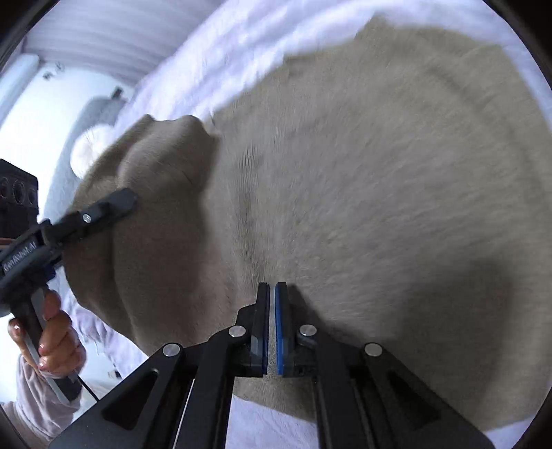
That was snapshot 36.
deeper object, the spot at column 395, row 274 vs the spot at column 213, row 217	The spot at column 213, row 217
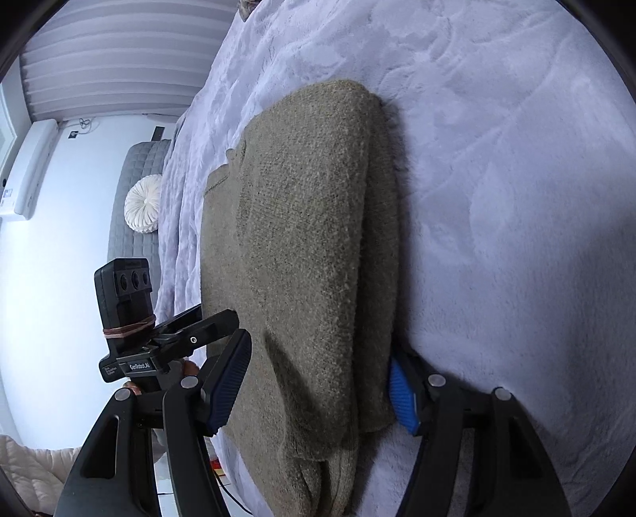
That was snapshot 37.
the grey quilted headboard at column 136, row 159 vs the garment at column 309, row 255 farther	The grey quilted headboard
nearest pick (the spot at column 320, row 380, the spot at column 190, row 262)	The spot at column 320, row 380
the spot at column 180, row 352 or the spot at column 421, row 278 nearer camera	The spot at column 421, row 278
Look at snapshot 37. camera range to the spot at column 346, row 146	8 centimetres
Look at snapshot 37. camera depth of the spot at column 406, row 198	8 centimetres
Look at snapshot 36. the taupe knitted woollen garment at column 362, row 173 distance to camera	11 centimetres
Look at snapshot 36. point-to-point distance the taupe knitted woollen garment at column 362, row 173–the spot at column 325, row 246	5 centimetres
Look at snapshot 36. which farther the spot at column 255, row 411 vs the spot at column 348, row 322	The spot at column 255, row 411
